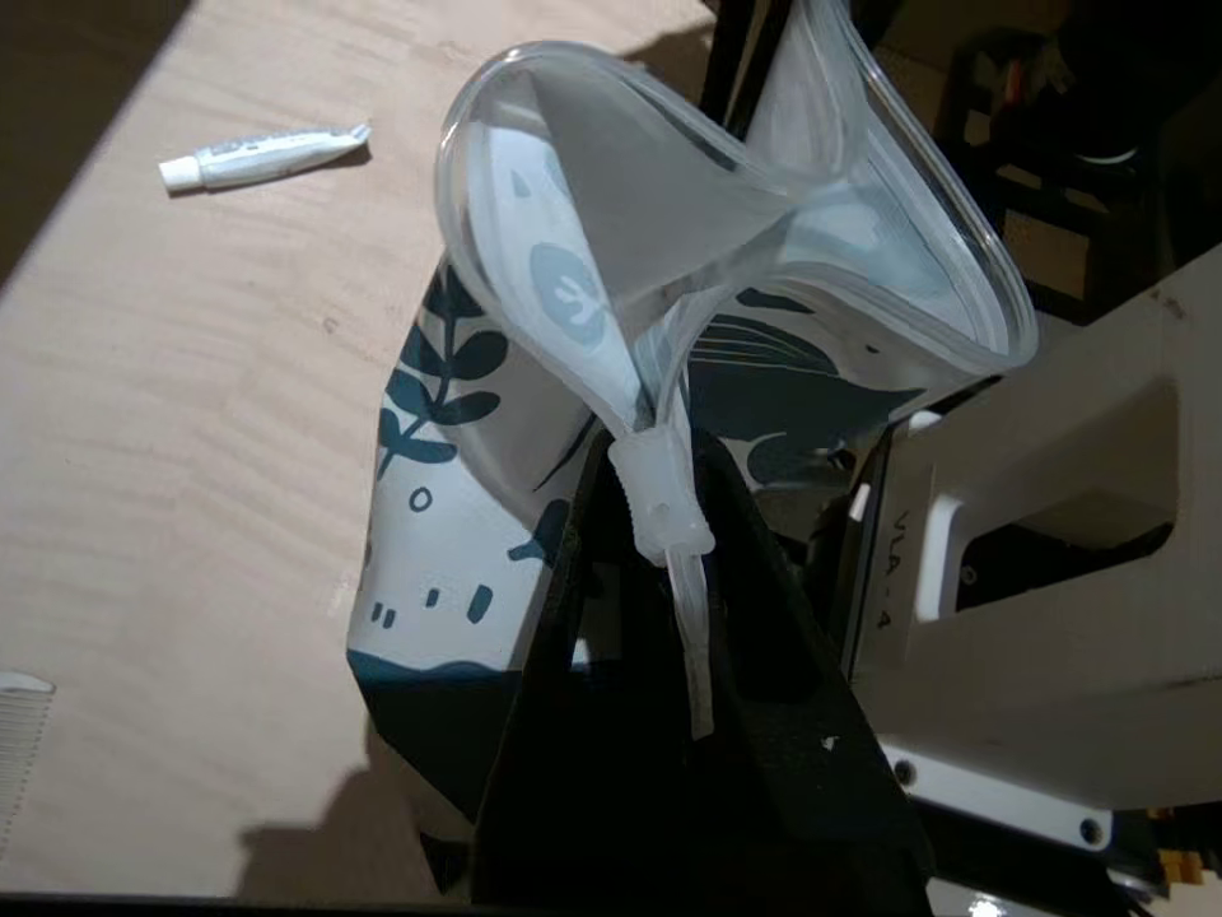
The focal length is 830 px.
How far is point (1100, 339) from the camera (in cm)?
30.3
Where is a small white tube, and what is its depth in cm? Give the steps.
Position in the image: (246, 161)
Edge pixels: (161, 174), (366, 140)
Span in the image = sqrt((366 - 161)^2 + (174 - 140)^2) = 208 px
Physical span: about 6.9 cm
Depth = focal length * physical span / span in the image = 830 * 6.9 / 208 = 27.5 cm
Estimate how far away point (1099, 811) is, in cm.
38.8
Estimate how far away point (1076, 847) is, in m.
0.383
